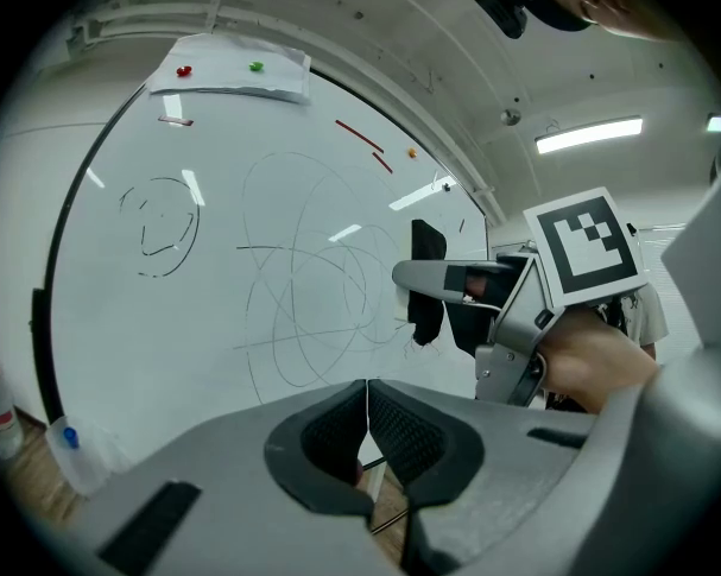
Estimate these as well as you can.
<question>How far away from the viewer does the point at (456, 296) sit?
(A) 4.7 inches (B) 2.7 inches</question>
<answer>A</answer>
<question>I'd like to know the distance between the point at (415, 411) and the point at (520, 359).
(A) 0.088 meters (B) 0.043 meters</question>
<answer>A</answer>
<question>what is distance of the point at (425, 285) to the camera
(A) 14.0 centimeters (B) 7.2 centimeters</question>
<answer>A</answer>
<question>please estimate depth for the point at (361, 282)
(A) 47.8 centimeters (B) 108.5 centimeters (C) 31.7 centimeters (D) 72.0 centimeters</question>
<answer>C</answer>
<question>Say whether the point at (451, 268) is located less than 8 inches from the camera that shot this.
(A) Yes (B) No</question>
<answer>A</answer>
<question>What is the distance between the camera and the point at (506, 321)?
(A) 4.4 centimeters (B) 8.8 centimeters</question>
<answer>B</answer>
